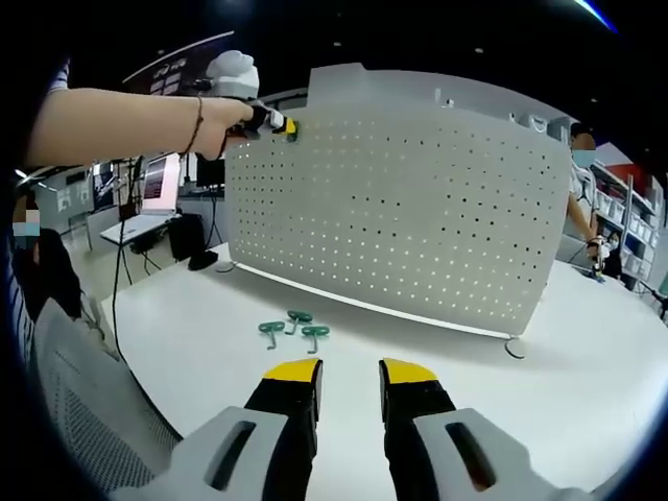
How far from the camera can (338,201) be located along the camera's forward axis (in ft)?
1.239

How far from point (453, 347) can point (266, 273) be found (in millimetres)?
443

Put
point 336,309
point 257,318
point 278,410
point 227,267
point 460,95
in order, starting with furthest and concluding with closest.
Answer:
point 460,95 → point 227,267 → point 336,309 → point 257,318 → point 278,410

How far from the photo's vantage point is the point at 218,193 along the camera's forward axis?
89.00 inches

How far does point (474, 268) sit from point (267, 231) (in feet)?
1.365

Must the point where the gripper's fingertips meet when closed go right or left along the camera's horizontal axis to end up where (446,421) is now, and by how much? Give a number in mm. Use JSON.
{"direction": "right", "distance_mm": 21}

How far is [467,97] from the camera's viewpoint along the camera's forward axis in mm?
1932

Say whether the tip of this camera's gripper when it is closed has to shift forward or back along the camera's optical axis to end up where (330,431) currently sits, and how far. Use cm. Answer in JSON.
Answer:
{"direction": "forward", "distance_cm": 5.8}

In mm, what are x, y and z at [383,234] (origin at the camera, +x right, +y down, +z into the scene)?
(61, -36, 365)

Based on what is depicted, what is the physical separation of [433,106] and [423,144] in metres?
0.068

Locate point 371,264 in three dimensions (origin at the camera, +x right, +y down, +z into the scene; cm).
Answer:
(4.2, 1.5, 39.2)

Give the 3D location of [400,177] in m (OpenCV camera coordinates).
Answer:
(0.083, -0.123, 0.324)

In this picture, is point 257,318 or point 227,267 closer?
point 257,318

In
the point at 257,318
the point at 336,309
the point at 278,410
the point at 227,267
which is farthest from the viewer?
the point at 227,267

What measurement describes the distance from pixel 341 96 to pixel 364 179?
2.939 metres

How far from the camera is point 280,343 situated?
311 mm

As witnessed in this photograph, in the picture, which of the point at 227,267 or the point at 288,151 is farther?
the point at 227,267

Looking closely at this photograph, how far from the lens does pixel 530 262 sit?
276 millimetres

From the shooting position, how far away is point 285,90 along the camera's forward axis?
2983mm

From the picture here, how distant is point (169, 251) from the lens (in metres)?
2.373

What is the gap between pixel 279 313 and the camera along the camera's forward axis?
15.08 inches

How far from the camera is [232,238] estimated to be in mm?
521

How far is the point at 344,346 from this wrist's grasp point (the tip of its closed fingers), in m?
0.212

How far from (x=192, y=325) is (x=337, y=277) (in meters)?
0.295

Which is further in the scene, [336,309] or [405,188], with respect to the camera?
[336,309]

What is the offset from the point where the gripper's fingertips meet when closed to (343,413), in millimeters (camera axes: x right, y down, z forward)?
(-15, 129, 82)

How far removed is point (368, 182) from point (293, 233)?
0.608 feet
